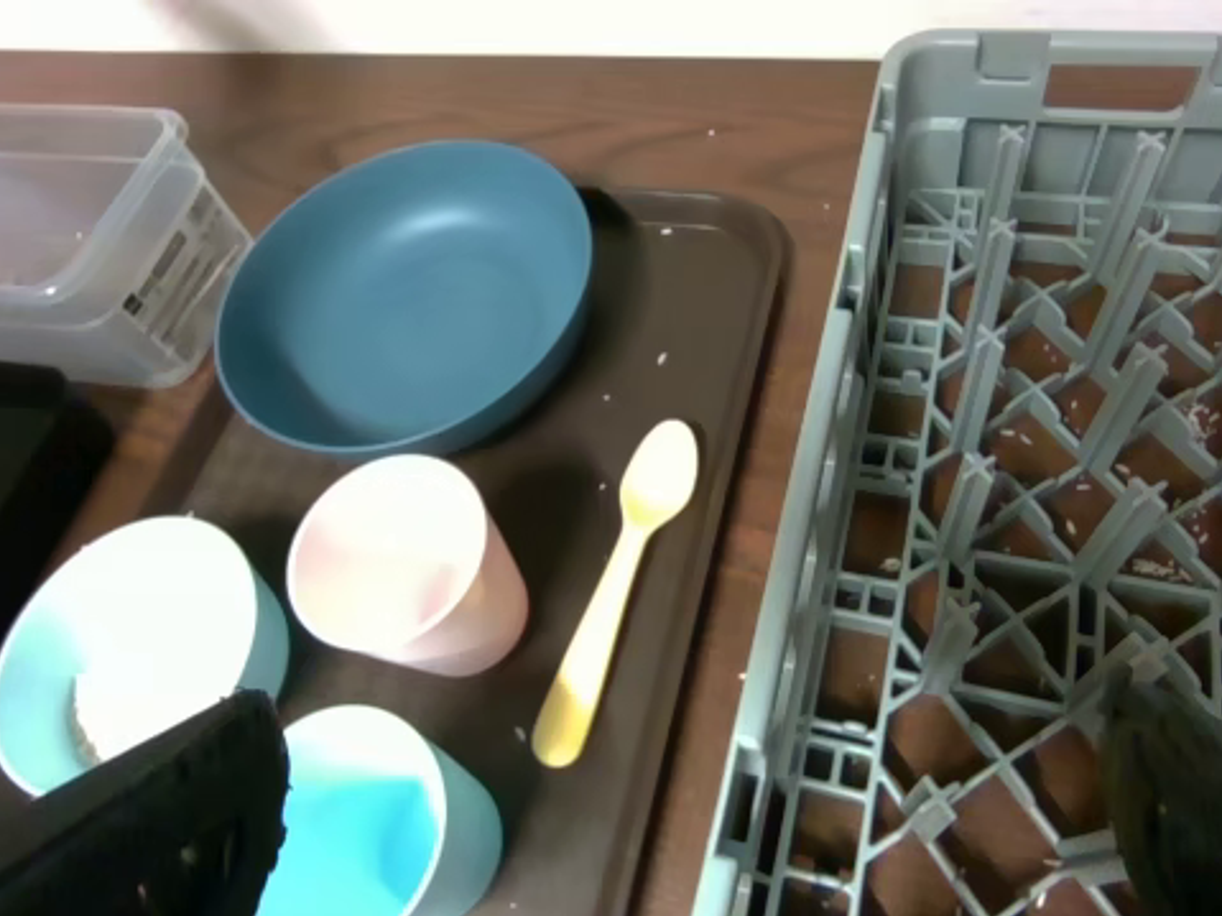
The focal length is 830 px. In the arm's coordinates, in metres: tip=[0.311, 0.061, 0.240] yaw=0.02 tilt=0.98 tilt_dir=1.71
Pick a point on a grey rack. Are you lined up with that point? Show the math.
Grey rack: at (1197, 539)
Spot straight below the gripper: (793, 888)
Gap right in the picture ≈ 0.171 m
Gap up in the picture ≈ 0.125 m
Picture right, in the arm's axes = (cos(yaw), sin(yaw)) = (cos(0.02), sin(0.02)) = (1.000, 0.020)
Picture up, in the arm's axes = (-sin(yaw), cos(yaw)) = (-0.020, 1.000)
Move = gap right × picture right + gap up × picture up = 0.171 × (1.000, 0.020) + 0.125 × (-0.020, 1.000) = (0.169, 0.128) m
Target = tip + move = (0.311, 0.061) + (0.169, 0.128) = (0.480, 0.189) m
Length of the move = √(0.169² + 0.128²) = 0.212 m
Lined up (within 0.02 m)? 0.212 ≥ 0.02, so no
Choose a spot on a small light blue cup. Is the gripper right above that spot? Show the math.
Small light blue cup: at (391, 850)
Spot straight below the gripper: (793, 888)
Gap right in the picture ≈ -0.159 m
Gap up in the picture ≈ 0.014 m
Picture right, in the arm's axes = (cos(yaw), sin(yaw)) = (cos(0.02), sin(0.02)) = (1.000, 0.020)
Picture up, in the arm's axes = (-sin(yaw), cos(yaw)) = (-0.020, 1.000)
Move = gap right × picture right + gap up × picture up = -0.159 × (1.000, 0.020) + 0.014 × (-0.020, 1.000) = (-0.159, 0.011) m
Target = tip + move = (0.311, 0.061) + (-0.159, 0.011) = (0.152, 0.072) m
Length of the move = √((-0.159)² + 0.011²) = 0.159 m
Lined up (within 0.02 m)? 0.159 ≥ 0.02, so no
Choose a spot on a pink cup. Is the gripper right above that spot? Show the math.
Pink cup: at (404, 572)
Spot straight below the gripper: (793, 888)
Gap right in the picture ≈ -0.151 m
Gap up in the picture ≈ 0.115 m
Picture right, in the arm's axes = (cos(yaw), sin(yaw)) = (cos(0.02), sin(0.02)) = (1.000, 0.020)
Picture up, in the arm's axes = (-sin(yaw), cos(yaw)) = (-0.020, 1.000)
Move = gap right × picture right + gap up × picture up = -0.151 × (1.000, 0.020) + 0.115 × (-0.020, 1.000) = (-0.153, 0.112) m
Target = tip + move = (0.311, 0.061) + (-0.153, 0.112) = (0.158, 0.173) m
Length of the move = √((-0.153)² + 0.112²) = 0.190 m
Lined up (within 0.02 m)? 0.190 ≥ 0.02, so no
